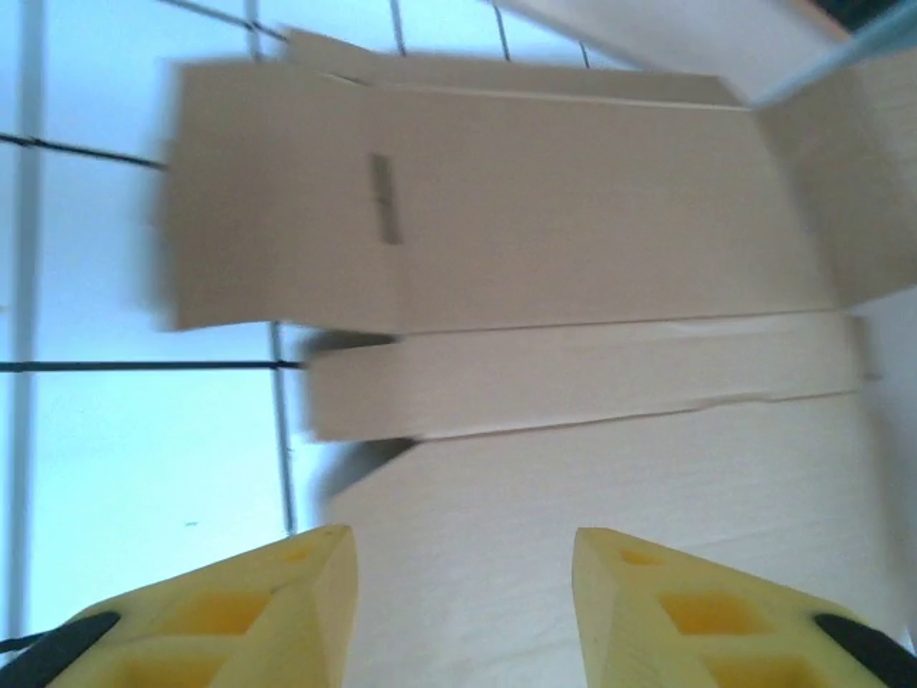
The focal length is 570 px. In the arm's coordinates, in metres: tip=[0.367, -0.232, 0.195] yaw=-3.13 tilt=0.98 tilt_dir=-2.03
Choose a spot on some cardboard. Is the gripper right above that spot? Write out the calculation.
Cardboard: at (573, 228)
Going straight down, the gripper lands at: (210, 560)
Error right in the image ~ 0.156 m
Error up in the image ~ 0.182 m
Image right, in the arm's axes = (cos(yaw), sin(yaw)) = (cos(-3.13), sin(-3.13)) = (-1.000, -0.012)
Image up, in the arm's axes = (-sin(yaw), cos(yaw)) = (0.012, -1.000)
Move = error right * image right + error up * image up = 0.156 * (-1.000, -0.012) + 0.182 * (0.012, -1.000) = (-0.154, -0.184) m
Target = tip + move = (0.367, -0.232) + (-0.154, -0.184) = (0.213, -0.416) m
Length of the move = sqrt((-0.154)**2 + (-0.184)**2) = 0.240 m
Lined up (within 0.02 m)? 0.240 >= 0.02, so no
